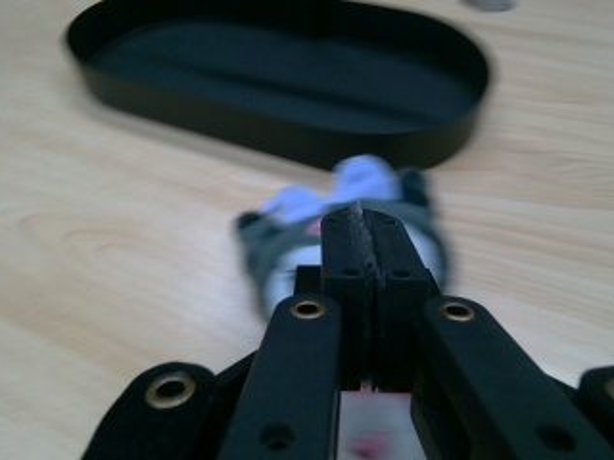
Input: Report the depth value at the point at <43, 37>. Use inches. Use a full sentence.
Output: In this image, the depth of the point at <43, 37> is roughly 14.6 inches.
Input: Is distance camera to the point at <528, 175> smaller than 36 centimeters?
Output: Yes
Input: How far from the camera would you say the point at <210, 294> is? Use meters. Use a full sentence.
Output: The depth of the point at <210, 294> is 0.194 meters.
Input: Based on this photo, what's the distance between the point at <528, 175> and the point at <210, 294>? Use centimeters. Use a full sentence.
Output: Between the point at <528, 175> and the point at <210, 294>, the distance is 18.8 centimeters.
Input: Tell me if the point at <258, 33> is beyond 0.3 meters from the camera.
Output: Yes
